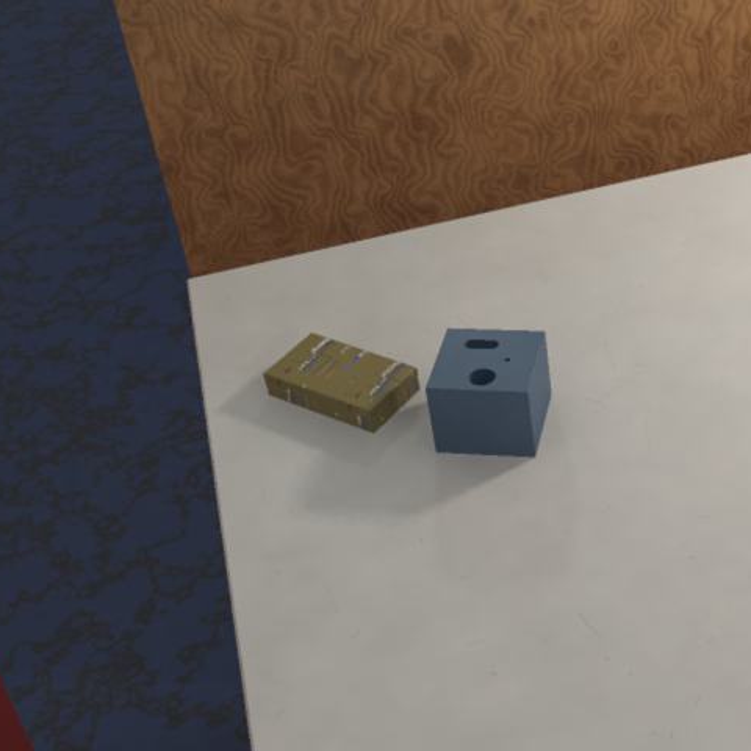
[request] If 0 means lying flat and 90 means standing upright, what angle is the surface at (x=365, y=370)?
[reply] 0 degrees
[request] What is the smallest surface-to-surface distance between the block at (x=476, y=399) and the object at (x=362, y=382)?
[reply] 0.029 meters
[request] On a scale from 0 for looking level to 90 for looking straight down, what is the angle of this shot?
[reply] 37 degrees
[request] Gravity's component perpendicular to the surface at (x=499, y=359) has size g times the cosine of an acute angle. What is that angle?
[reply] 1 degree
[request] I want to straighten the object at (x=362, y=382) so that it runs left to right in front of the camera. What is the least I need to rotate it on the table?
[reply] 37 degrees
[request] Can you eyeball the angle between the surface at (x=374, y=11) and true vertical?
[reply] 0 degrees
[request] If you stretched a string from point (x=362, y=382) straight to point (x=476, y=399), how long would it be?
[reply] 0.117 meters
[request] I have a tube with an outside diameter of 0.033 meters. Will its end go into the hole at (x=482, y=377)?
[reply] No
